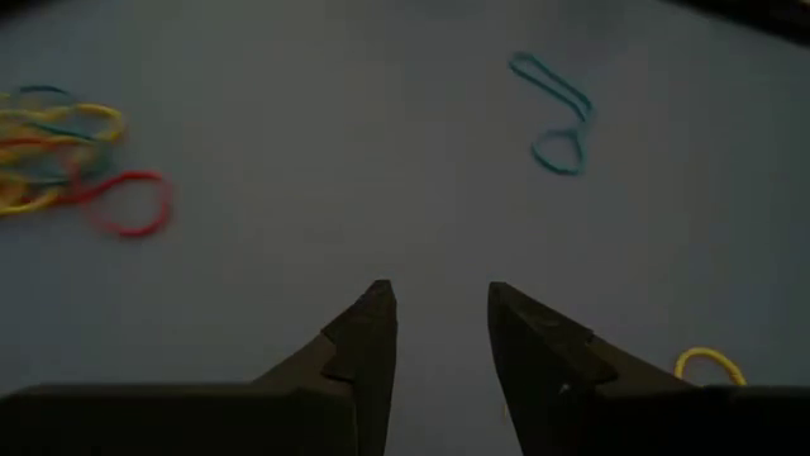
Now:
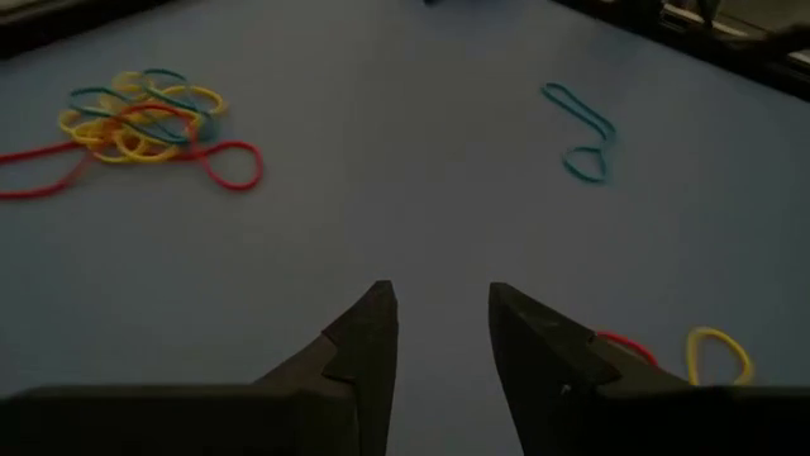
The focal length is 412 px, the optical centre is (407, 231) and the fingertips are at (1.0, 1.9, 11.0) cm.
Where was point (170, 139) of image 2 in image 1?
[47, 181]
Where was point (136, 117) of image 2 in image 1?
[3, 155]
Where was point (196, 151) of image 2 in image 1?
[81, 192]
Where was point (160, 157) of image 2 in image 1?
[34, 206]
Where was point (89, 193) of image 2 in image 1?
out of view
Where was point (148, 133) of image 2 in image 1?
[18, 175]
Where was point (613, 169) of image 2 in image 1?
[590, 157]
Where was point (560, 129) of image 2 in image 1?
[530, 110]
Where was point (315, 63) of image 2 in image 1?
[234, 61]
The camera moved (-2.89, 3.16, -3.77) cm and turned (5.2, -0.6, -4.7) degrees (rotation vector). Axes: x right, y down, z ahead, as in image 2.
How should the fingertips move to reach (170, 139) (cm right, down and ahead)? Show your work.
In image 1: (47, 181)
Lens distortion: small
With the camera's turn undone = (47, 181) rotated by (-5.2, 0.6, 4.7) degrees = (62, 190)
Disparity in x = 62 - 170 = -108 px
Pixels from centre = 62 - 407 = -345 px
Depth = (focal length * move right - pixels from centre * move ahead) / disparity = (412 * (-2.89) - (-345) * (-3.77)) / (-108) = (-1190.68 - 1300.65) / (-108) = -2491.33 / (-108) = 23.1 cm
Right of the camera ≈ -13.5 cm
Down from the camera ≈ -5.2 cm
Offset = (right, down, depth) - fingertips = (-13.5, -5.2, 23.1) - (1.0, 1.9, 11.0) = (-14.5, -7.1, 12.1) cm
Between the fingers? no
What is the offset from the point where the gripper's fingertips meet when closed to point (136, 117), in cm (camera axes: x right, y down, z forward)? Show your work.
In image 1: (3, 155)
Lens distortion: small
With the camera's turn undone = (3, 155) rotated by (-5.2, 0.6, 4.7) degrees = (24, 162)
Disparity in x = 24 - 136 = -112 px
Pixels from centre = 24 - 407 = -383 px
Depth = (focal length * move right - pixels from centre * move ahead) / disparity = (412 * (-2.89) - (-383) * (-3.77)) / (-112) = (-1190.68 - 1443.91) / (-112) = -2634.59 / (-112) = 23.5 cm
Right of the camera ≈ -15.7 cm
Down from the camera ≈ -6.6 cm
Offset = (right, down, depth) - fingertips = (-15.7, -6.6, 23.5) - (1.0, 1.9, 11.0) = (-16.7, -8.5, 12.5) cm
Between the fingers? no
